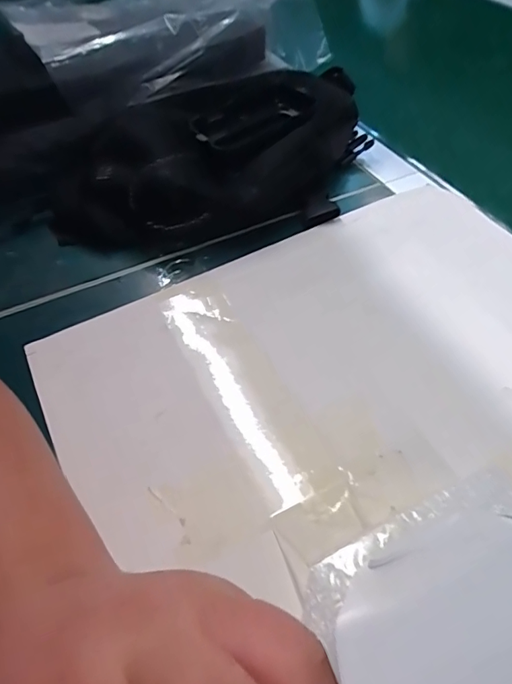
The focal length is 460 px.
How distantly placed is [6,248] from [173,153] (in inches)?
6.03

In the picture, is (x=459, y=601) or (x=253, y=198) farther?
(x=253, y=198)

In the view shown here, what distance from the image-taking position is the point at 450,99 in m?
1.376

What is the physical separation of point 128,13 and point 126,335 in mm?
401

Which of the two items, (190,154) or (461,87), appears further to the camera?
(461,87)

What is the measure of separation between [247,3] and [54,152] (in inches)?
8.41

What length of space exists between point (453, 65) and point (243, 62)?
4.211 ft

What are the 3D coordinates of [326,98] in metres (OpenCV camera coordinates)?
(0.059, -0.202, 0.378)

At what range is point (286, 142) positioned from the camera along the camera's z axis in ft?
1.225

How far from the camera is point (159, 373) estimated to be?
1.022 ft

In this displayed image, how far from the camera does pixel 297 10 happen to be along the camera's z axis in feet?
1.355

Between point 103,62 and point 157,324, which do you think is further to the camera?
point 103,62

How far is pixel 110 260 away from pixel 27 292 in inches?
2.49

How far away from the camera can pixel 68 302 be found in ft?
1.103

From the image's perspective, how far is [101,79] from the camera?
1.269 feet

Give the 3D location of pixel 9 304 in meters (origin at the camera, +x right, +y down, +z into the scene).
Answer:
(-0.177, -0.027, 0.334)

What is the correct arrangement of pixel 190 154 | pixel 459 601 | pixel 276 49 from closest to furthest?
pixel 459 601 < pixel 190 154 < pixel 276 49

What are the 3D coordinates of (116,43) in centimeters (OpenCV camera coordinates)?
(-11.3, -24.2, 36.9)

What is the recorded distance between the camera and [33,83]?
37.0 centimetres

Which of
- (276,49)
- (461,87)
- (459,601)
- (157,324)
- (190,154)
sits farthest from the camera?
(461,87)

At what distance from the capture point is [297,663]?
0.337ft

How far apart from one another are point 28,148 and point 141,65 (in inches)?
4.60

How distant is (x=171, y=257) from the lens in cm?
36.1
